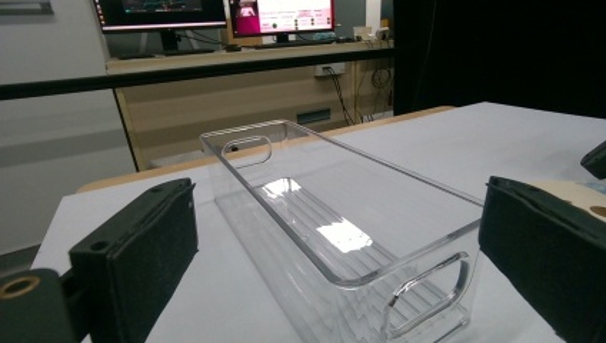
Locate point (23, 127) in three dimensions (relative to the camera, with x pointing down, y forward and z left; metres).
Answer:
(-0.159, 1.131, 1.032)

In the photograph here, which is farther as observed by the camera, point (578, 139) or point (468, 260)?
point (578, 139)

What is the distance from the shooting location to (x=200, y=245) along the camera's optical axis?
276 millimetres

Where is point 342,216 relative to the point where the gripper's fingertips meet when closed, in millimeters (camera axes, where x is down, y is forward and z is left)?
(35, 176, -26)

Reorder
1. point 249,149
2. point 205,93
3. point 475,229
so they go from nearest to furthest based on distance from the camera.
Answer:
1. point 475,229
2. point 249,149
3. point 205,93

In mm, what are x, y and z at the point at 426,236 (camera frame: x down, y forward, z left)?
(42, 201, -80)

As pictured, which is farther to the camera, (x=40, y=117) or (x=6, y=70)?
(x=40, y=117)

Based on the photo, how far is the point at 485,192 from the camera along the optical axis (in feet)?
1.066

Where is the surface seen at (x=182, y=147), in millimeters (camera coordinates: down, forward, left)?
(-111, 1465, 577)

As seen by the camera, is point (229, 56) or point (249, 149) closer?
point (249, 149)

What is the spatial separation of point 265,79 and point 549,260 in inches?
61.06

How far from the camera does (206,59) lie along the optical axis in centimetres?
140.4

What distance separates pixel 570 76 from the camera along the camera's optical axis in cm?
115.7

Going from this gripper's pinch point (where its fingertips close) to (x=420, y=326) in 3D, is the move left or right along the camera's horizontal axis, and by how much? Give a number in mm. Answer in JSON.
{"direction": "right", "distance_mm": 51}

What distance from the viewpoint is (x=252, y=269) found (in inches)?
9.50

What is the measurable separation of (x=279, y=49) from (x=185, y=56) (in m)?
0.448

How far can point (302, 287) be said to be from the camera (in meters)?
0.159

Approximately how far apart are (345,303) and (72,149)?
1447mm

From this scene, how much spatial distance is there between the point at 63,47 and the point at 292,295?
4.494 ft

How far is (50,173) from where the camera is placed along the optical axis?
1.211 meters

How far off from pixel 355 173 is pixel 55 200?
1451mm

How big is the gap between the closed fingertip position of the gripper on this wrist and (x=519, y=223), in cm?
5.8

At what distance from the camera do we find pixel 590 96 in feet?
3.668

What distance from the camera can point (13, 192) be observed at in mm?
1176

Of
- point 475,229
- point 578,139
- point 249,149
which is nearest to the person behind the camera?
point 475,229

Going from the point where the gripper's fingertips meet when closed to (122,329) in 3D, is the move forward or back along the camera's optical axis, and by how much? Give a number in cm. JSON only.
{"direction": "back", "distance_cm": 5.4}

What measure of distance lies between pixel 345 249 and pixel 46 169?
1.412 meters
